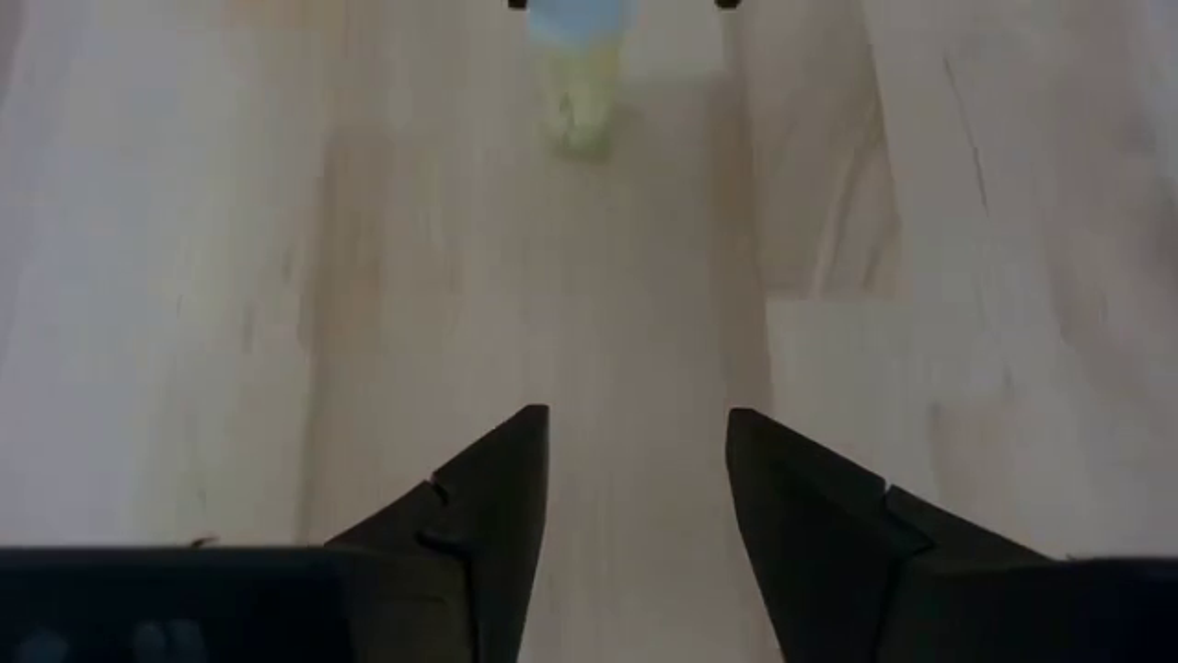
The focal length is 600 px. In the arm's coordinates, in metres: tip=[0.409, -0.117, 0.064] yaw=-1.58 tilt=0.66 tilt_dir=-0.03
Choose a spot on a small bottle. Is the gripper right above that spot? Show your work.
Small bottle: at (578, 26)
Going straight down, the gripper lands at: (626, 474)
Gap right in the image ≈ -0.014 m
Gap up in the image ≈ 0.095 m
Image right, in the arm's axes = (cos(yaw), sin(yaw)) = (cos(-1.58), sin(-1.58)) = (-0.009, -1.000)
Image up, in the arm's axes = (-sin(yaw), cos(yaw)) = (1.000, -0.009)
Move = gap right * image right + gap up * image up = -0.014 * (-0.009, -1.000) + 0.095 * (1.000, -0.009) = (0.095, 0.013) m
New position = tip + move = (0.409, -0.117) + (0.095, 0.013) = (0.504, -0.104) m
Distance to move = sqrt(0.095^2 + 0.013^2) = 0.096 m
Lined up (within 0.02 m)? 0.096 >= 0.02, so no
